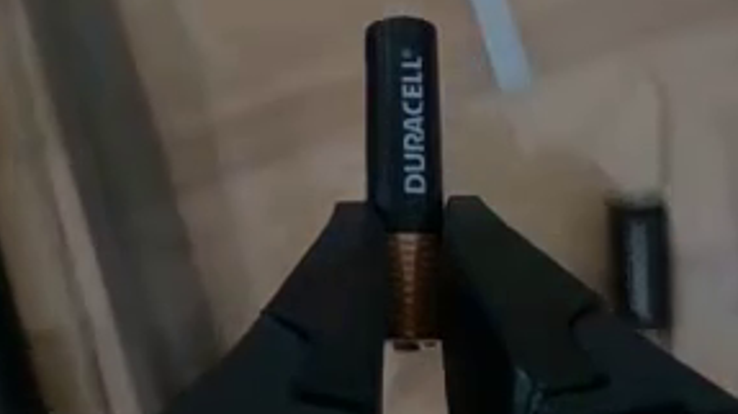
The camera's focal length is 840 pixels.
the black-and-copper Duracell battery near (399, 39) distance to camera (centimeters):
10.8
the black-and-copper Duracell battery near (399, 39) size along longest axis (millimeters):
40
